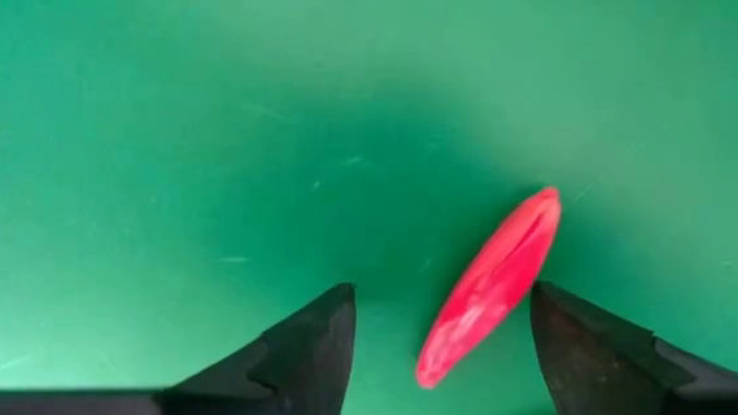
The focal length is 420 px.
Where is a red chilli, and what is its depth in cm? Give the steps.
Pixel: (492, 285)
Edges: (420, 386), (558, 195)
Size in the image = sqrt((558 - 420)^2 + (386 - 195)^2) = 236 px
Physical size ≈ 6.5 cm
Distance = focal length * physical size / size in the image = 420 * 6.5 / 236 = 11.6 cm
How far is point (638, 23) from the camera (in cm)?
10.4
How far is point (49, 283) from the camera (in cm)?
12.1
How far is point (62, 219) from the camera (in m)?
0.117
